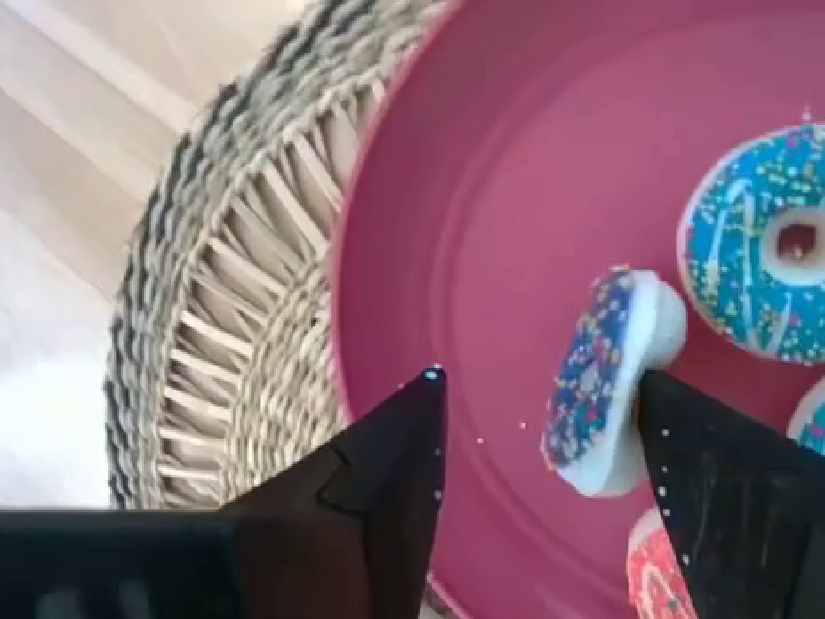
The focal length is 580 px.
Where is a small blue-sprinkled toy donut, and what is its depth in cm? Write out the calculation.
Pixel: (605, 377)
Edges: (582, 493), (645, 271)
Size in the image = sqrt((645 - 582)^2 + (493 - 271)^2) = 231 px
Actual size ≈ 4.5 cm
Depth = focal length * actual size / size in the image = 580 * 4.5 / 231 = 11.3 cm
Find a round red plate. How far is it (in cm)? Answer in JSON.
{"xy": [507, 194], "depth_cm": 15.0}
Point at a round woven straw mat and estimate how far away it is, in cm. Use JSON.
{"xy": [214, 317], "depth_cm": 21.3}
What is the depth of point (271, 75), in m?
0.182
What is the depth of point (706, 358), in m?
0.137
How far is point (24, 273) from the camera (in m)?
0.256
